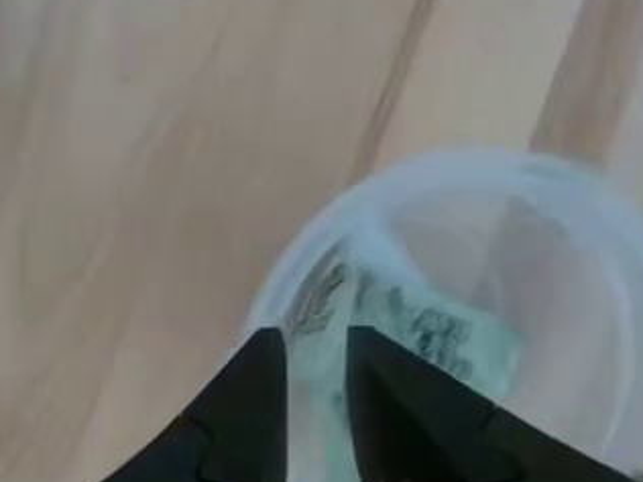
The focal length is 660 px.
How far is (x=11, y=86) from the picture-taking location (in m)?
0.162

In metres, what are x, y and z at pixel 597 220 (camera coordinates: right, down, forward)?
(0.080, -0.006, 0.203)

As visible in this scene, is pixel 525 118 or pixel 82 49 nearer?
pixel 82 49

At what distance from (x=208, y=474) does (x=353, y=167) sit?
13.3 centimetres

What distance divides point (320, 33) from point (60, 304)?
0.101m

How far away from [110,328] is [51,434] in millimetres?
34

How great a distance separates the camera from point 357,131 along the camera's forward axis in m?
0.184

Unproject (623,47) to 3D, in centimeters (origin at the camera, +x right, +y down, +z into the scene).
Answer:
(8.6, -5.6, 19.8)

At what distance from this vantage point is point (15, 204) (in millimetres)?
165

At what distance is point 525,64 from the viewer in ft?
0.630

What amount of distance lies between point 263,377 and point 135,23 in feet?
0.387

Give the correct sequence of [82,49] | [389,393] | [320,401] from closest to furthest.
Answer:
[389,393] → [82,49] → [320,401]

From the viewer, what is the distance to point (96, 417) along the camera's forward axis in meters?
0.177

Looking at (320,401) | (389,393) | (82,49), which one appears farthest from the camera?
(320,401)

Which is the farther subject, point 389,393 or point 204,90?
point 204,90

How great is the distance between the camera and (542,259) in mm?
200

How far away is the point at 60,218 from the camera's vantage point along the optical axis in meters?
0.168

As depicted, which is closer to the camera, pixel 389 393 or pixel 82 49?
pixel 389 393

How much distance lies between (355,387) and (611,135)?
0.454ft

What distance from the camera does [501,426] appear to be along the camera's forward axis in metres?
0.073

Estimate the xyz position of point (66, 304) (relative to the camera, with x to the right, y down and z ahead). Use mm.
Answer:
(-69, 17, 172)

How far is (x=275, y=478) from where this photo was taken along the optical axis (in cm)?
7.6
